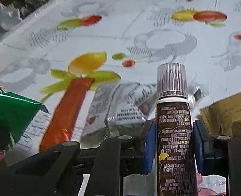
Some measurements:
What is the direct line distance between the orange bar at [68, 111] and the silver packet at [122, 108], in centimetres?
The distance is about 7.7 centimetres.
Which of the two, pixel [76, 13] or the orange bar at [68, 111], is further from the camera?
Pixel [76, 13] is further away.
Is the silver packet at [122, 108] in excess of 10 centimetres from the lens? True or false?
true
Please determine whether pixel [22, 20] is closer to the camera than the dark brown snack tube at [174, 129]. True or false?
false
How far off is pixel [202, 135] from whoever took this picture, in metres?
Close to 0.109 metres.
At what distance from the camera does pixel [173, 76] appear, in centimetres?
14.7 centimetres.
